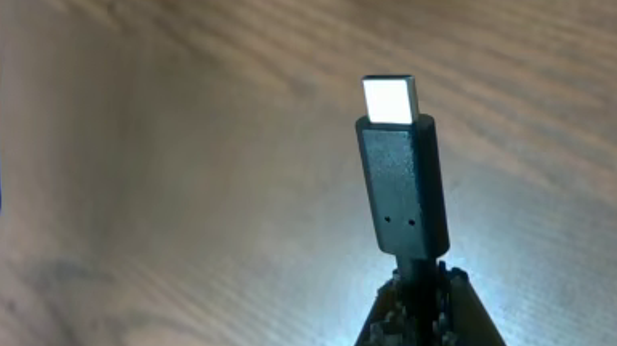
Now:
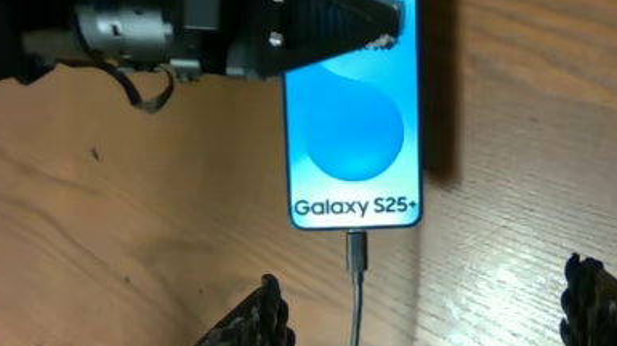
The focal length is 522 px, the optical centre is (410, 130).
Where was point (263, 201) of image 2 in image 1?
[175, 234]
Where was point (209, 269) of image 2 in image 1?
[106, 301]
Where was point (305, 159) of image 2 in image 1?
moved
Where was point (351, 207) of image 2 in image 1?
moved
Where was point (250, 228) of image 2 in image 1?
[158, 261]
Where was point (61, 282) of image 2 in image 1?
out of view
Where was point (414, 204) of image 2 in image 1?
moved
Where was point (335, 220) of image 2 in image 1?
moved
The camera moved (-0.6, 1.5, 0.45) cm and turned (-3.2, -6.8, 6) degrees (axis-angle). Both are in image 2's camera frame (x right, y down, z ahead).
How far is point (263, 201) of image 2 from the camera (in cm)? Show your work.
Match in image 1: (175, 234)
Lens distortion: small
Without the rotation = (175, 234) rotated by (3.2, 6.8, -6) degrees = (258, 220)
Disparity in y = 220 - 201 = 19 px
Pixels from centre = 220 - 130 = 90 px
Depth = (focal length · move down - pixels from centre · move ahead) / disparity = (522 · 1.5 - 90 · 0.45) / 19 = (783 - 40.5) / 19 = 742.5 / 19 = 39.1 cm
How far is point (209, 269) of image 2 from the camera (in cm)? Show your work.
Match in image 1: (106, 301)
Lens distortion: small
Without the rotation = (106, 301) rotated by (3.2, 6.8, -6) degrees = (204, 286)
Disparity in y = 286 - 269 = 17 px
Pixels from centre = 286 - 130 = 156 px
Depth = (focal length · move down - pixels from centre · move ahead) / disparity = (522 · 1.5 - 156 · 0.45) / 17 = (783 - 70.2) / 17 = 712.8 / 17 = 41.9 cm
